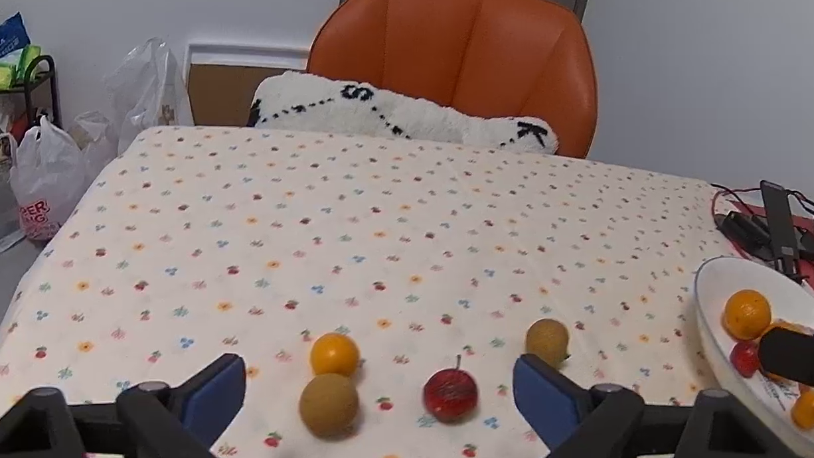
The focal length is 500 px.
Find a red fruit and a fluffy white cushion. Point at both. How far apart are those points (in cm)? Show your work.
Red fruit: at (451, 395), depth ≈ 21.8 cm
Fluffy white cushion: at (402, 116), depth ≈ 72.6 cm
Difference across the image ≈ 26.1 cm
Depth difference = 72.6 - 21.8 = 50.8 cm
Straight-line distance = sqrt(difference across the image^2 + depth difference^2) = sqrt(26.1^2 + 50.8^2) = 57.1 cm
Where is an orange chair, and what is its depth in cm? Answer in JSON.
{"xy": [455, 53], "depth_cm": 79.3}
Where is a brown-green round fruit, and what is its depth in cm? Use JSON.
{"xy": [330, 406], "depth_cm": 19.8}
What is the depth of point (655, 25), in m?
1.233
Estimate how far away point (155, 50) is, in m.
1.265
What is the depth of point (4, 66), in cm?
117.8
